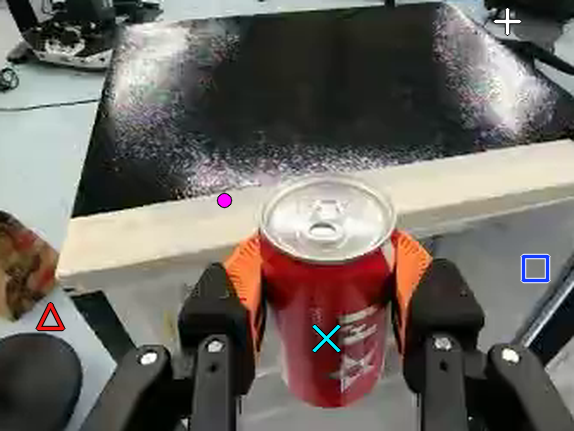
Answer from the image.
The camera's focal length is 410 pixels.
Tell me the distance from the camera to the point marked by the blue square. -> Close to 386mm.
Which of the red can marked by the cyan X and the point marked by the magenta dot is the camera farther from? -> I think the point marked by the magenta dot.
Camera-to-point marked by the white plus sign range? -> About 2364mm from the camera.
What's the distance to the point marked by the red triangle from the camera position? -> Maybe 1144mm.
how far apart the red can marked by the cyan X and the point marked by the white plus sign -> Somewhere around 2870mm.
